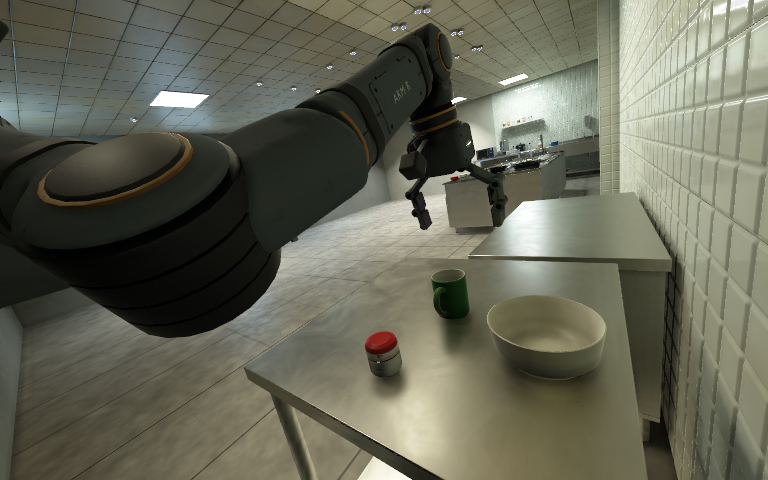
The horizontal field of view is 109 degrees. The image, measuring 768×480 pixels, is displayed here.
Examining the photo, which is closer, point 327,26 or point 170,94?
point 327,26

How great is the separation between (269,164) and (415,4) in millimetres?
3541

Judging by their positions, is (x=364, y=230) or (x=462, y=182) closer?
(x=462, y=182)

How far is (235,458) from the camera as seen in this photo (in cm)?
126.4

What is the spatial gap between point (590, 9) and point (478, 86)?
10.256 ft

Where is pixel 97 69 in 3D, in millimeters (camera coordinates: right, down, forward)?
(-2863, -1704, 2765)

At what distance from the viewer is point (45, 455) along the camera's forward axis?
59.78 inches

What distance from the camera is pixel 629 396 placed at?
372 mm

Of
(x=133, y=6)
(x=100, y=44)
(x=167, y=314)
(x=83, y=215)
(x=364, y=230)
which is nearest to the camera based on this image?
(x=83, y=215)

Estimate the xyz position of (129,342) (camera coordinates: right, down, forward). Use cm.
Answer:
(-254.0, 102.3, 276.2)

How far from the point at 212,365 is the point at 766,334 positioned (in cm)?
258.2

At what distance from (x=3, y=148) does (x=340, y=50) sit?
4023 millimetres

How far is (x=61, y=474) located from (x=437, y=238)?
3.892 meters

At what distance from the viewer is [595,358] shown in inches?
15.52

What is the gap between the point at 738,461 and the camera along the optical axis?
18.44 inches

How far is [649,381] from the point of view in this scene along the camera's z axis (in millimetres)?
912

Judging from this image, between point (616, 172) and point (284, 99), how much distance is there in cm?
494.3

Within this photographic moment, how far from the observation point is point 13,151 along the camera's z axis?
0.465 feet

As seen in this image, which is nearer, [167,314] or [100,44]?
[167,314]

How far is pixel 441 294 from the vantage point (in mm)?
622

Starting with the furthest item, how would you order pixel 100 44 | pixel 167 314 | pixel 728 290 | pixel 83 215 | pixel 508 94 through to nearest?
pixel 508 94 → pixel 100 44 → pixel 728 290 → pixel 167 314 → pixel 83 215

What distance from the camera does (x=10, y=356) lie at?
259.3 cm

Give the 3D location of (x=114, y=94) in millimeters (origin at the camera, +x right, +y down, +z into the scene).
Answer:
(-3263, -1762, 3351)
